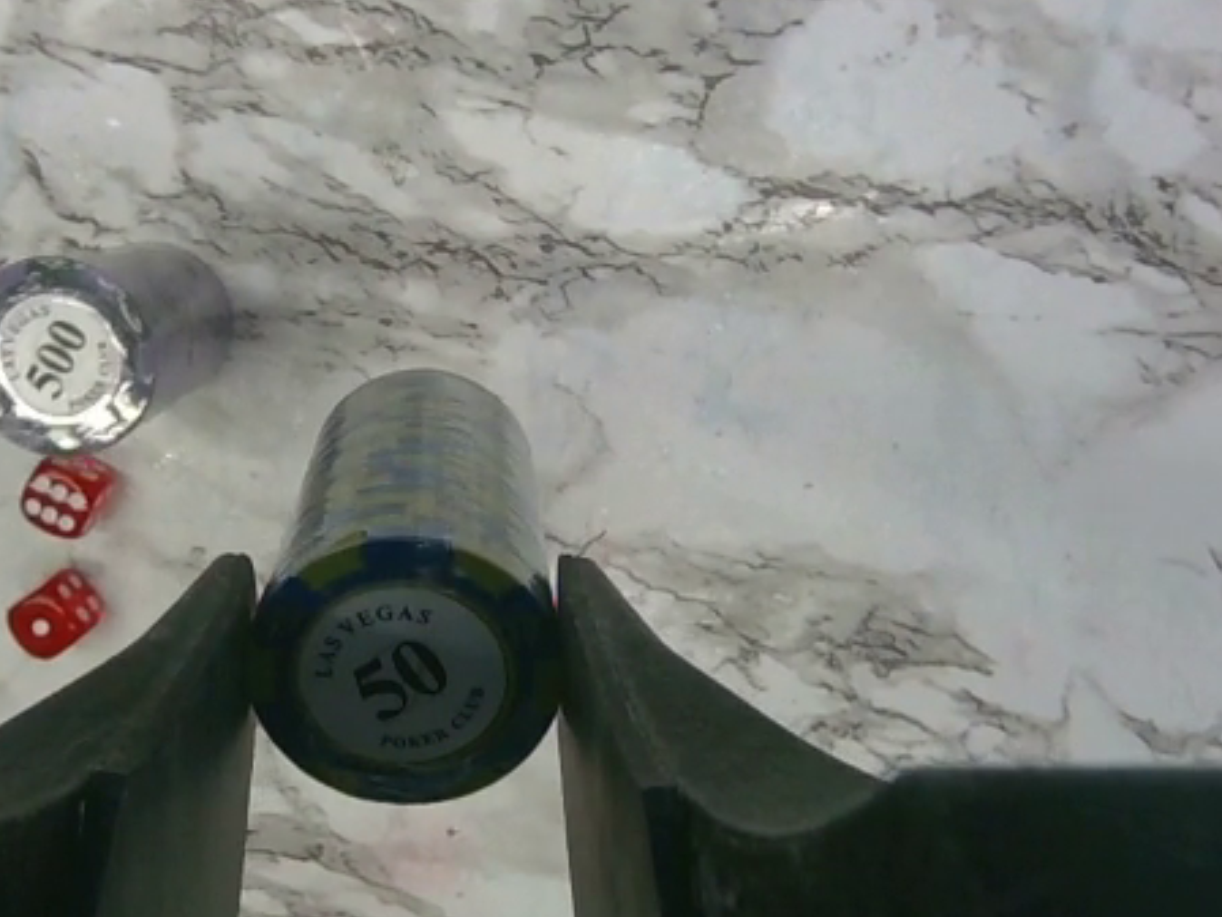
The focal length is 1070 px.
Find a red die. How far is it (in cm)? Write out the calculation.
Location: (47, 621)
Endpoints: (20, 641), (92, 587)
Span in the image = √((92 - 20)² + (641 - 587)²) = 90 px
Real span ≈ 2.2 cm
Distance = focal length · real span / span in the image = 1070 · 2.2 / 90 = 26.2 cm
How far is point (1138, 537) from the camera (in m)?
0.281
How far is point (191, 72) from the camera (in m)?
0.261
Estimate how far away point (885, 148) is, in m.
0.260
